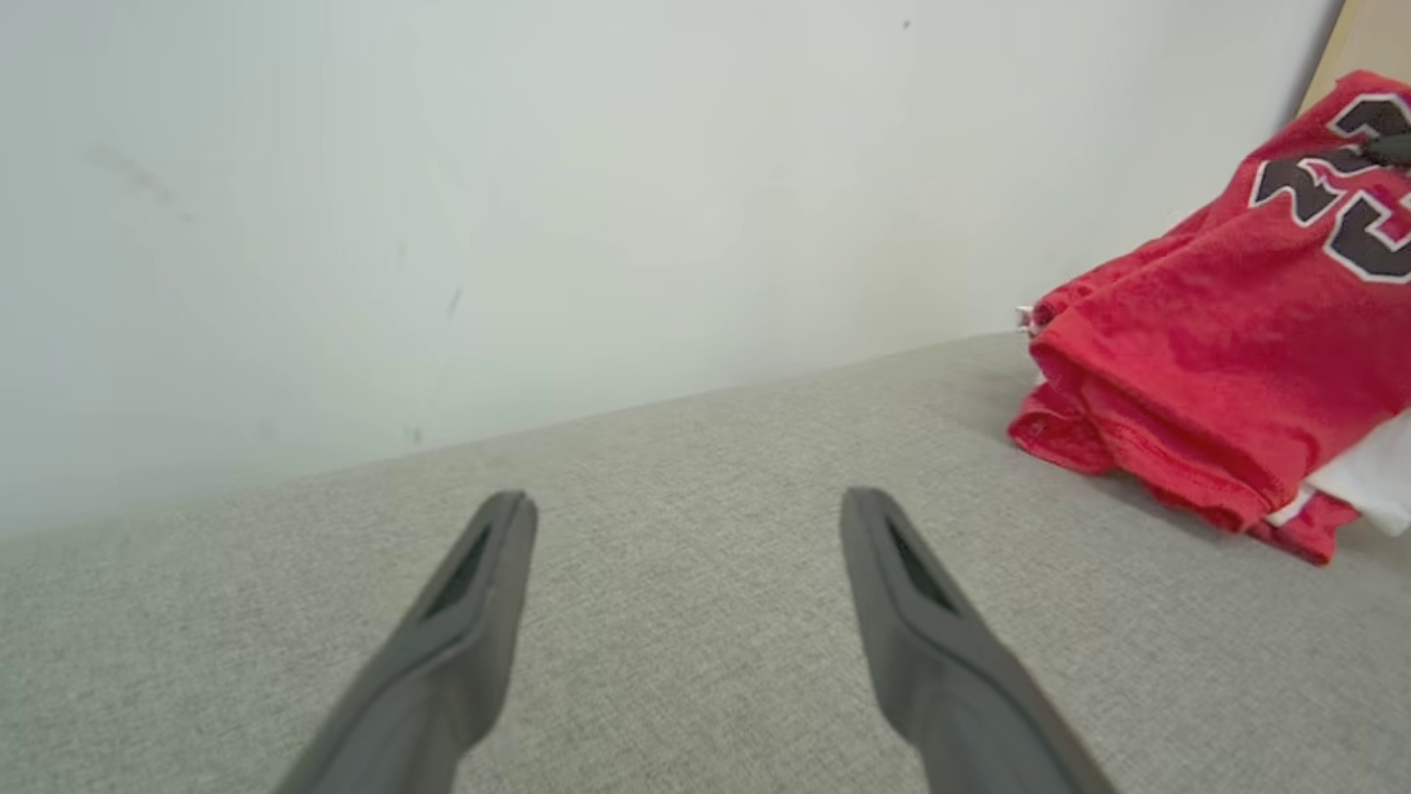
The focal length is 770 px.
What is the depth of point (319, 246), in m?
0.425
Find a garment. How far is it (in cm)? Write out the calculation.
Pixel: (1243, 324)
Edges: (1211, 202), (1375, 427)
Apparent span = √((1375 − 1211)² + (427 − 202)²) = 278 px
Actual span ≈ 11.6 cm
Distance = focal length × actual span ÷ apparent span = 770 × 11.6 ÷ 278 = 32.1 cm
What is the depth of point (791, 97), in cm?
57.4
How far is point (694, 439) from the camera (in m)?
0.333
